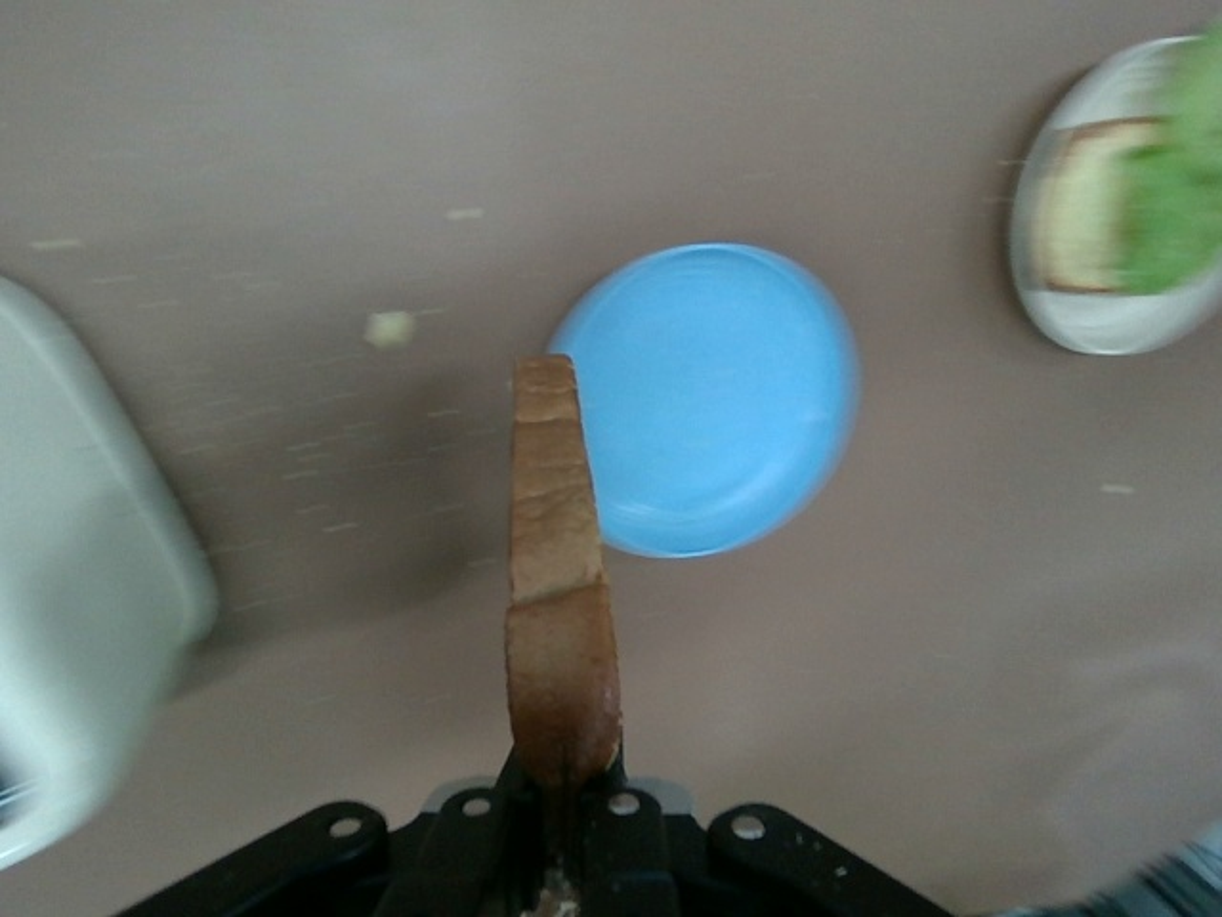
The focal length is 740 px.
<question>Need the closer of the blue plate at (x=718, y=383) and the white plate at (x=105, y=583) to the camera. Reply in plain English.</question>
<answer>The nearer one is the white plate.</answer>
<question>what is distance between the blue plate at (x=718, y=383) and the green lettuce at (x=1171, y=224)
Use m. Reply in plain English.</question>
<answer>I'd say 0.326 meters.</answer>
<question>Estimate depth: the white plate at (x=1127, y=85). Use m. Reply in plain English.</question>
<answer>0.470 meters, roughly.</answer>
